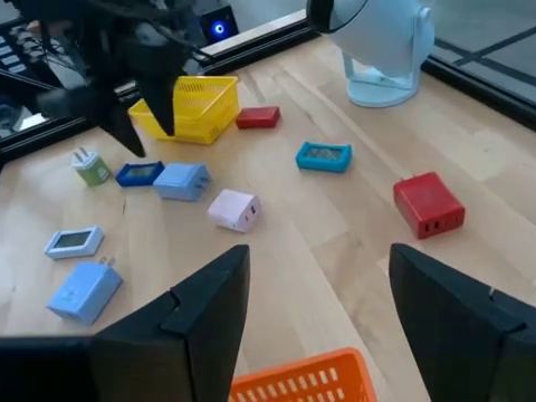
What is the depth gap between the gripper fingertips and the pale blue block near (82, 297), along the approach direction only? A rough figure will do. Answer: 0.20m
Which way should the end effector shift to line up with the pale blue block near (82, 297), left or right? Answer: left
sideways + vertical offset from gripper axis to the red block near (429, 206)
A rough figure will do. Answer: right by 0.12m; down by 0.07m
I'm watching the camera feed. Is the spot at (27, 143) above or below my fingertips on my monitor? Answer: above
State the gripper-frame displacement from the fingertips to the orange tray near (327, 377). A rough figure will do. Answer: right by 0.01m; down by 0.14m; forward by 0.09m
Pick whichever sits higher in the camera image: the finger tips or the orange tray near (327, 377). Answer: the finger tips
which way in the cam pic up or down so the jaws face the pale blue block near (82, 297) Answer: down
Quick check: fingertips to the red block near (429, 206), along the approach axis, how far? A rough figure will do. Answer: 0.22m
